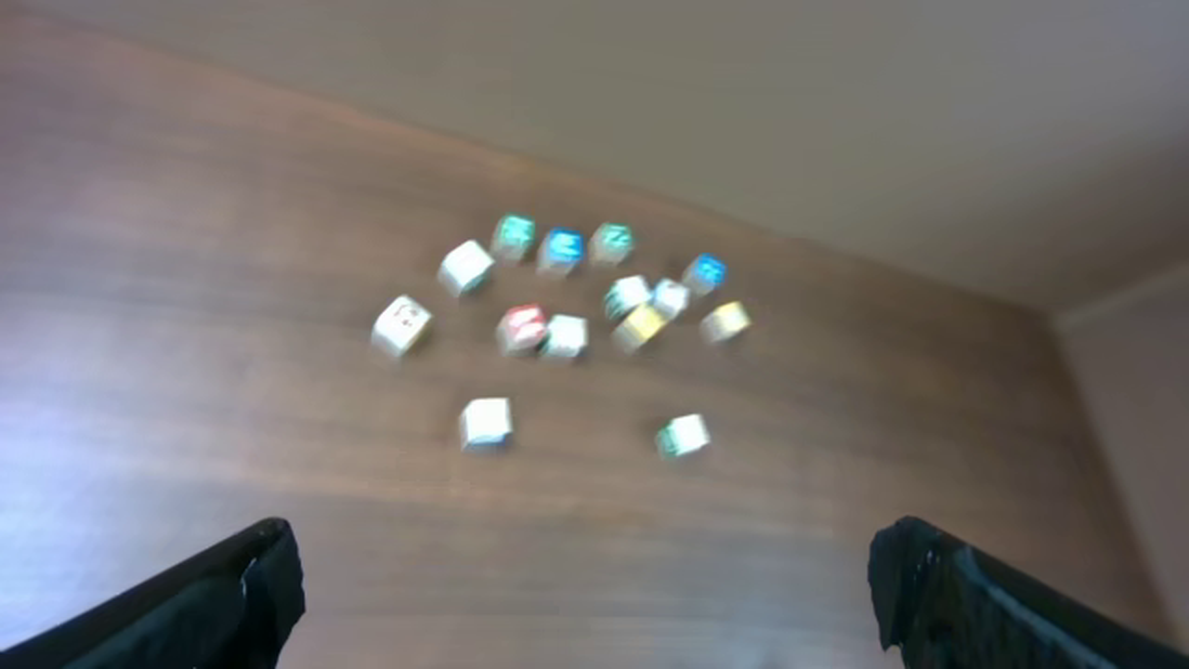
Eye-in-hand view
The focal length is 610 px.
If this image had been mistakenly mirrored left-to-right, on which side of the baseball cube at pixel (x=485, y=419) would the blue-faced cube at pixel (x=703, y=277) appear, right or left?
Left
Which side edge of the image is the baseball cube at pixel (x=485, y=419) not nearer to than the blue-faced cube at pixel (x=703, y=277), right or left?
Right
